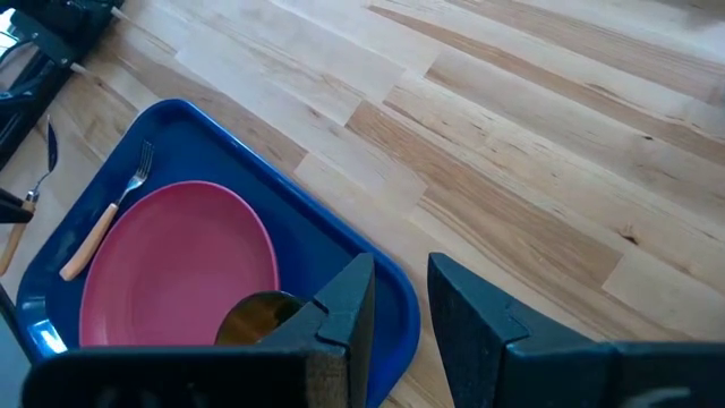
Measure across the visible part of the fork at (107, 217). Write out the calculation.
True span ≈ 20.0 cm
Opposite edges: (67, 280), (152, 148)
Span in the image = sqrt((152 - 67)^2 + (280 - 148)^2) = 157 px
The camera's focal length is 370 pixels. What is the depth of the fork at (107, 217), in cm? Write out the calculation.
Depth = focal length * true span / span in the image = 370 * 20.0 / 157 = 47.1 cm
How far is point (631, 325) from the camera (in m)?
0.282
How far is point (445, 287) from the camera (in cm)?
8.7
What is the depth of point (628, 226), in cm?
29.9
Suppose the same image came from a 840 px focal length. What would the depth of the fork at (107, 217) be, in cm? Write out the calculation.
Depth = focal length * true span / span in the image = 840 * 20.0 / 157 = 107.0 cm
